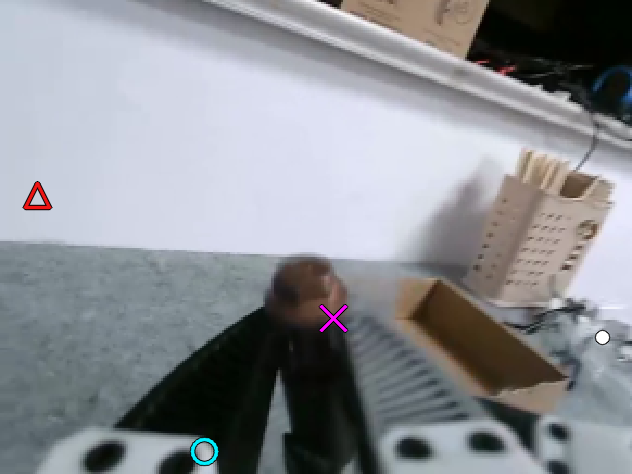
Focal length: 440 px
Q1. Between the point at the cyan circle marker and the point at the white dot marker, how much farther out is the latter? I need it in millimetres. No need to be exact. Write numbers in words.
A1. Four hundred four millimetres.

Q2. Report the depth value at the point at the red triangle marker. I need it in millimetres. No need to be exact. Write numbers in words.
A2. Three hundred eighty-five millimetres.

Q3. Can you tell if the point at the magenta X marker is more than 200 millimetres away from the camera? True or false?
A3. False.

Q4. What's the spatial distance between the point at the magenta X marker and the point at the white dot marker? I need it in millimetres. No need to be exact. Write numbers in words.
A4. Four hundred ninety millimetres.

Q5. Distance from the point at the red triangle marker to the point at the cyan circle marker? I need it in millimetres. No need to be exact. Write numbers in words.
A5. Three hundred eighty-seven millimetres.

